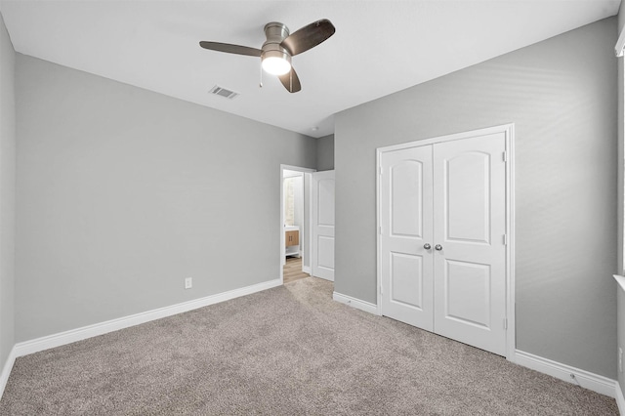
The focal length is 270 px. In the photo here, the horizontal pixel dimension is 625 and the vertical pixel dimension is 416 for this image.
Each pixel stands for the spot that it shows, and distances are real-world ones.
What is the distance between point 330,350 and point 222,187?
8.24ft

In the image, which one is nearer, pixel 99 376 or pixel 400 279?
pixel 99 376

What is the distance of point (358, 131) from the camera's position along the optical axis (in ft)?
11.5

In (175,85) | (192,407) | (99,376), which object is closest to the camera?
(192,407)

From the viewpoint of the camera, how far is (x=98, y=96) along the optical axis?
2.76 metres

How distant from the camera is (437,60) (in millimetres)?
2445

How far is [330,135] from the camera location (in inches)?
193

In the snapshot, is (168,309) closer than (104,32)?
No

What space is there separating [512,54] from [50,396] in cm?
444

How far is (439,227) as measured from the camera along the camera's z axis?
2762mm

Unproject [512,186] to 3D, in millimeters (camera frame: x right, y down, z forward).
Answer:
(1714, -189, 2299)

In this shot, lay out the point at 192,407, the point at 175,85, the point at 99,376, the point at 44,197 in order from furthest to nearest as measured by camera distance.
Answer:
the point at 175,85 > the point at 44,197 > the point at 99,376 > the point at 192,407

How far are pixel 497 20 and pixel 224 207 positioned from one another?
3455mm

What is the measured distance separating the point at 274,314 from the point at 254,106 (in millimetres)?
2709

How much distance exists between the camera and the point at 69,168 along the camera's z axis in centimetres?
260

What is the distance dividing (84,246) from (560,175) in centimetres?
429

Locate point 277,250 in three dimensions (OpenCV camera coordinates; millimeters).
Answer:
(-577, 707, 4461)

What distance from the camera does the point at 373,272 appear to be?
11.0ft

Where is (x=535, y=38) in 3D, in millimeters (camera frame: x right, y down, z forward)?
(1781, -1352, 2139)

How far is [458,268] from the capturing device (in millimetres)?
2641

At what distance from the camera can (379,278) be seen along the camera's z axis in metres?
3.27

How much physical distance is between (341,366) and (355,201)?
1964mm

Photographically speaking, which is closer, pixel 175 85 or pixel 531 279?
pixel 531 279
